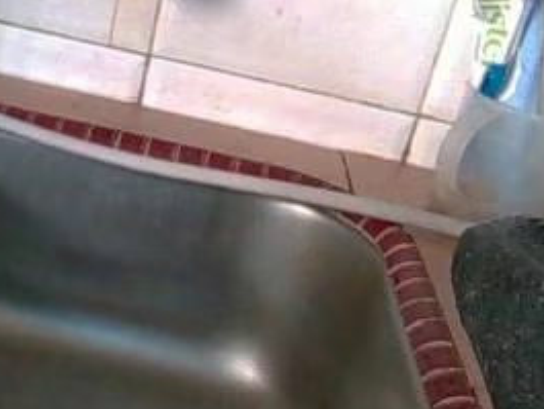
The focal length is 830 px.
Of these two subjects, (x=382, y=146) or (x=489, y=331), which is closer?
(x=489, y=331)

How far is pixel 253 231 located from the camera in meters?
0.517

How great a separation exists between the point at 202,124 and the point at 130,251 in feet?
0.353

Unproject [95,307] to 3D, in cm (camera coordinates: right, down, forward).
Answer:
(-11.8, 6.9, 54.4)

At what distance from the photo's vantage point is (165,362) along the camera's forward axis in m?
0.547

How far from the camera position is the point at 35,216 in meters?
0.519

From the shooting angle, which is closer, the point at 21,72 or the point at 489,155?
the point at 489,155

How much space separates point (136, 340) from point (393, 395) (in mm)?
214

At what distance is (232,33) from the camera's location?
22.32 inches

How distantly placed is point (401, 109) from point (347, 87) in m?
0.040

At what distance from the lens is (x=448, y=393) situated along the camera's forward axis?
35.3 cm

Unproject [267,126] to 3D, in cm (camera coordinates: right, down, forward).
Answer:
(-0.5, -5.5, 59.0)

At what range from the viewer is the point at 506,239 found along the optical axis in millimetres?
103

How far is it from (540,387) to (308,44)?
1.627ft

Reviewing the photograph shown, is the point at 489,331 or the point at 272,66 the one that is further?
the point at 272,66

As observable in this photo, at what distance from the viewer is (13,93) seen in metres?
0.542

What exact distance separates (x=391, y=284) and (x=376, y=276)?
1.8 centimetres

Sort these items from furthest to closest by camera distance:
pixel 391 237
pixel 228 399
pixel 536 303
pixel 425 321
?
pixel 228 399
pixel 391 237
pixel 425 321
pixel 536 303

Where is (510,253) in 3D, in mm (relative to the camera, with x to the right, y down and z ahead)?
(26, 6, 100)

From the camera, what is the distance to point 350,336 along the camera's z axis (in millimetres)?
467

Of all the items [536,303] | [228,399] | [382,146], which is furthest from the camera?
[382,146]

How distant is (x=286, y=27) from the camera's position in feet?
1.858

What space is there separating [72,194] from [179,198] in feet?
0.223
